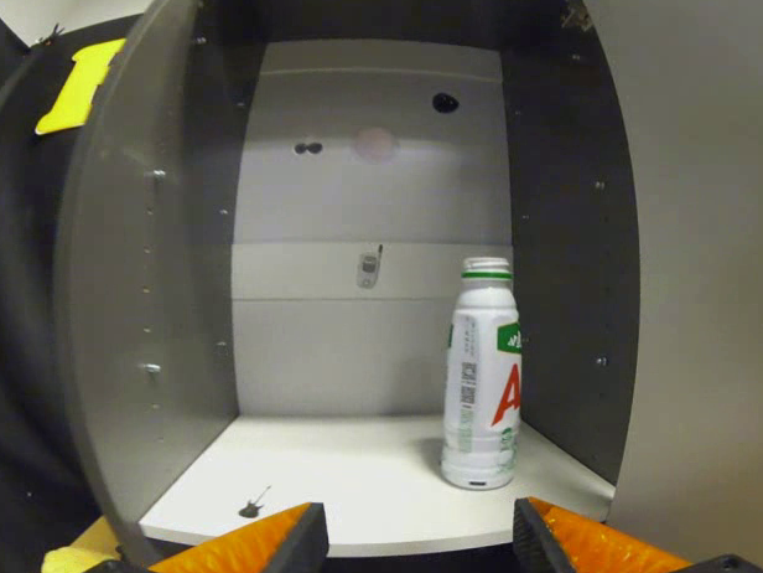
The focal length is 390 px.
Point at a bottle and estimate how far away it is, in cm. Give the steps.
Location: (484, 330)
Endpoints: (447, 371), (520, 375)
Span in the image = √((520 − 447)² + (375 − 371)²) = 73 px
Physical span ≈ 5.5 cm
Depth = focal length × physical span ÷ span in the image = 390 × 5.5 ÷ 73 = 29.4 cm
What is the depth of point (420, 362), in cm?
49.6
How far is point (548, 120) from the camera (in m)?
0.38
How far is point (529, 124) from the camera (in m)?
0.43
